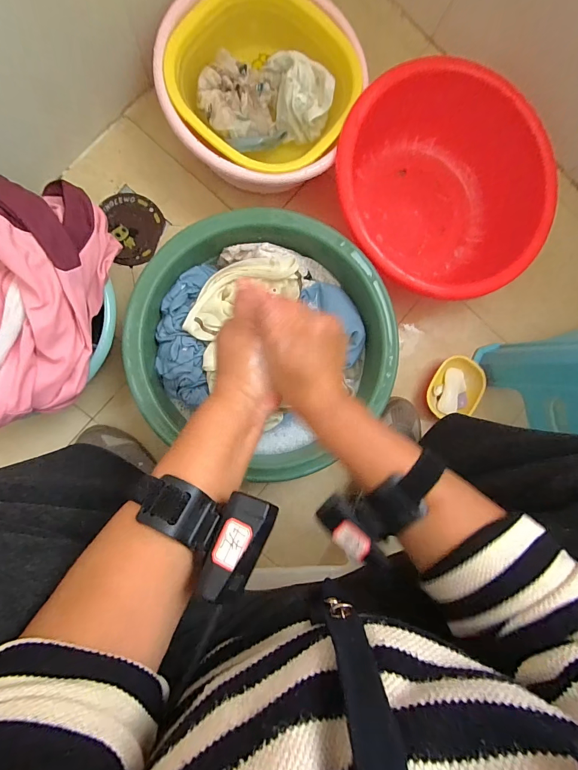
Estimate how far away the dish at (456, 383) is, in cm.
64.0
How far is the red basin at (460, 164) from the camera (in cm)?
59.1
